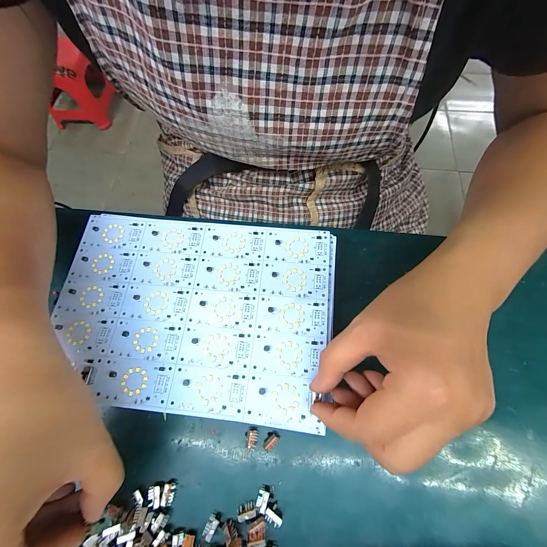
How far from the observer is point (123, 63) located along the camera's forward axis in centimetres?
17.0

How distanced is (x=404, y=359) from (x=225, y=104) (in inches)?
7.47

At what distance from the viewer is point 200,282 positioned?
227 mm

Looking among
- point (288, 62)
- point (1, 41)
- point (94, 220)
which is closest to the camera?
point (288, 62)

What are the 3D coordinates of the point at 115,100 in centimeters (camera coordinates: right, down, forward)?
(-84.1, -91.8, 133.0)

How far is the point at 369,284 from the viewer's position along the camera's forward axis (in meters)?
0.243

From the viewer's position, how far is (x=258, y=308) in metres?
0.217

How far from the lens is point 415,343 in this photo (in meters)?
0.132

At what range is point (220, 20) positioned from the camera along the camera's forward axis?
0.459ft

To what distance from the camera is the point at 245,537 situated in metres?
0.178

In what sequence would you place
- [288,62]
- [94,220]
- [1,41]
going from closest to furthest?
[288,62], [1,41], [94,220]

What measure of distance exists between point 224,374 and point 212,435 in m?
0.053

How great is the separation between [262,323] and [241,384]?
0.165 ft

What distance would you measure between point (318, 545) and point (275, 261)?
0.213m

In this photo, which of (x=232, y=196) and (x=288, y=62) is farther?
(x=232, y=196)

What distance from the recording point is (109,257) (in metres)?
0.237

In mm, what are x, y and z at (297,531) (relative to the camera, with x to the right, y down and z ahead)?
(17, 187, 182)

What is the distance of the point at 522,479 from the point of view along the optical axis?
0.614ft

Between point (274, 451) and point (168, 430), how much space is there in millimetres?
89

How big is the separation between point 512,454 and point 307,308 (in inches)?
7.51

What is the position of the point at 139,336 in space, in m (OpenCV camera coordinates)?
(-0.114, 0.053, 0.212)

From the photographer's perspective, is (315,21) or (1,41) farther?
(1,41)

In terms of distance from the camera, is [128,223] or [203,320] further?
[128,223]
